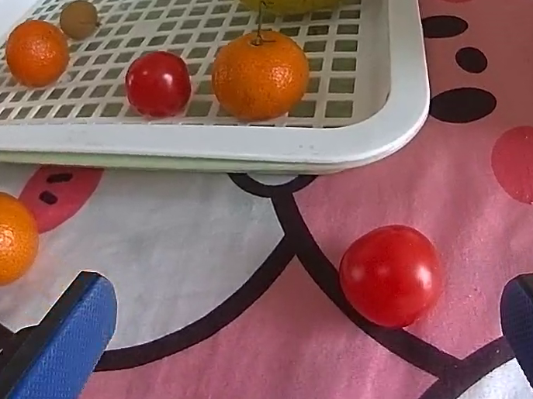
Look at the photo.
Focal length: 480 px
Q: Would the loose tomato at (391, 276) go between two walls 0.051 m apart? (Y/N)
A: Y
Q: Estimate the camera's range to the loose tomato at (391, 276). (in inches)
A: approx. 5.1 in
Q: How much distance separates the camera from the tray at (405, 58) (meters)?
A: approx. 0.177 m
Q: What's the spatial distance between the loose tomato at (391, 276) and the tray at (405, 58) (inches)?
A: approx. 3.4 in
